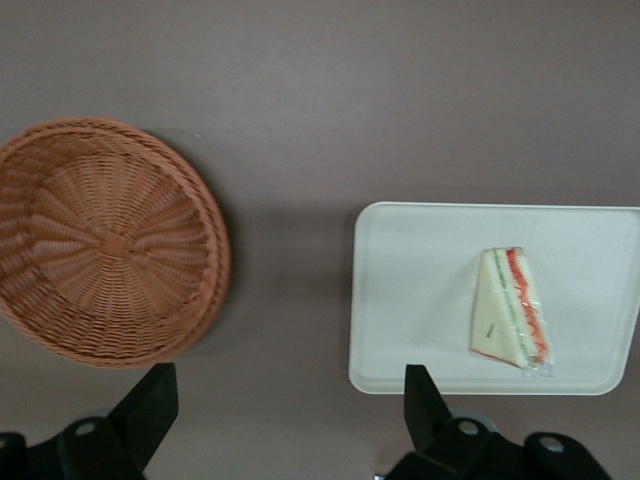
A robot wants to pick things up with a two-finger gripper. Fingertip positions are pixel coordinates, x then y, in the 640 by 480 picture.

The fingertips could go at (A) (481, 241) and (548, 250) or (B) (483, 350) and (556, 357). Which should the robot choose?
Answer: B

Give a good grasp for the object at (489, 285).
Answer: [[482, 357], [558, 356]]

